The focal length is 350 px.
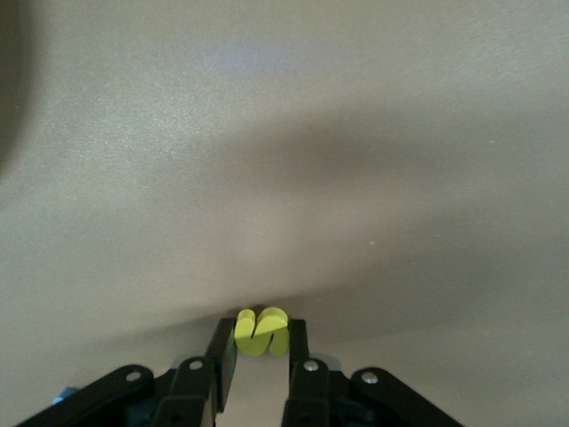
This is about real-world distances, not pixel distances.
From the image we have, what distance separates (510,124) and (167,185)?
0.497ft

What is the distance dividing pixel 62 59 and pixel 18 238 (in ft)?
0.27

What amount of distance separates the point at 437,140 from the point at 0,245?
201 millimetres

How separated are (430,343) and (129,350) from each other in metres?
0.15

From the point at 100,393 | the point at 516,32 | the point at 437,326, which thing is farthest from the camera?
the point at 437,326

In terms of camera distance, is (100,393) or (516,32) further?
(516,32)

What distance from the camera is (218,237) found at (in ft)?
0.51

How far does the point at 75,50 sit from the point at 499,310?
223 millimetres

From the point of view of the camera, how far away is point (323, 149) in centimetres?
14.9

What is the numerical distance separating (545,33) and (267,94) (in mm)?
117

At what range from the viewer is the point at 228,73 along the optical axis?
0.464ft

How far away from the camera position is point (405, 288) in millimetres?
163

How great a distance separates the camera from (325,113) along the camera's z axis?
0.14 meters

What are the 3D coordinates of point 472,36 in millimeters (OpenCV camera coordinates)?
(76, -73, 140)

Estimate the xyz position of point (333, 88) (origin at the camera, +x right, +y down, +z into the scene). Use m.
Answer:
(0.020, -0.053, 0.143)

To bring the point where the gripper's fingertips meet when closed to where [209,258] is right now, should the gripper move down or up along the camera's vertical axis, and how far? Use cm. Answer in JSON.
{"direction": "up", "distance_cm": 4.0}

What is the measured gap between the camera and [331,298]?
0.16 meters

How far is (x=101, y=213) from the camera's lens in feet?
0.50

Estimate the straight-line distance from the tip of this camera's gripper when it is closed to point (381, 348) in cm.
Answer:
5.9

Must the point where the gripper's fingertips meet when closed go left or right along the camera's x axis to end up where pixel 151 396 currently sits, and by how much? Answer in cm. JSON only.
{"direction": "left", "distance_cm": 3.2}

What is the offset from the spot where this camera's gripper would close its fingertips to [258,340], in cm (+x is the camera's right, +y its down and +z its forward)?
(-0.1, -0.7, -1.8)

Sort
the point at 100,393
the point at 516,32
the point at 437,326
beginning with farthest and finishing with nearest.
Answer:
1. the point at 437,326
2. the point at 516,32
3. the point at 100,393

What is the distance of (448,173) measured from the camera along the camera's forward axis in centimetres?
15.2

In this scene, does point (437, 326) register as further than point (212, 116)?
Yes

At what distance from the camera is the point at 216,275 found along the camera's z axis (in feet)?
0.53

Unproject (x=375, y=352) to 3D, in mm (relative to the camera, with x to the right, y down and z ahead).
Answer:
(44, 69, 170)

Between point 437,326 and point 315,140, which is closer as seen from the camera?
point 315,140
